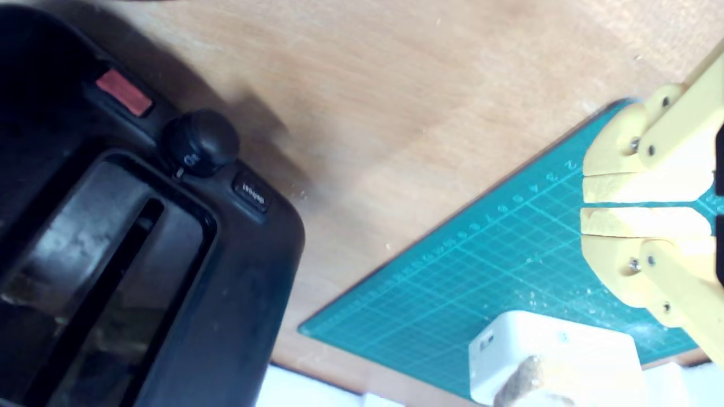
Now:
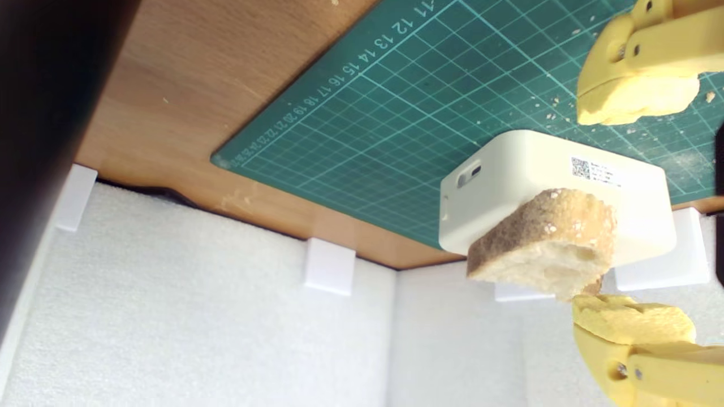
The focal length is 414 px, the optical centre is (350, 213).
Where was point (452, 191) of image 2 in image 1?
[477, 353]
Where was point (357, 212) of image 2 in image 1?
[406, 369]
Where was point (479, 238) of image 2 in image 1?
[499, 390]
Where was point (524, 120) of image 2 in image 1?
[519, 303]
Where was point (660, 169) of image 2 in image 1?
[628, 336]
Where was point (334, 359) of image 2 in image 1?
out of view
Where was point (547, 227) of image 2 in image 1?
[533, 381]
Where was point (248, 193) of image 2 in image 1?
[319, 354]
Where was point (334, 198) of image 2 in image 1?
[387, 357]
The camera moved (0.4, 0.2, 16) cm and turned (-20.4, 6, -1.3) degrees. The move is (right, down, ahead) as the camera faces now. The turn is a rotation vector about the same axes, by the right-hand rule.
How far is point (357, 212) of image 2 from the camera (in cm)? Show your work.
In image 1: (406, 369)
Lens distortion: small
Without the rotation = (406, 369) rotated by (20.4, -6, 1.3) degrees = (358, 215)
Parallax in y = 215 - 212 = 3 px, too small to triangulate
Estimated depth: about 46.8 cm
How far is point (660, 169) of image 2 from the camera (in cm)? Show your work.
In image 1: (628, 336)
Lens distortion: small
Without the rotation = (628, 336) rotated by (20.4, -6, 1.3) degrees = (559, 187)
Parallax in x = 559 - 660 = -101 px
Pixels from centre = 559 - 350 = 209 px
Depth = (focal length * move right - pixels from centre * move ahead) / parallax = (414 * 0.4 - 209 * 16) / (-101) = (165.6 - 3344) / (-101) = -3178.4 / (-101) = 31.5 cm
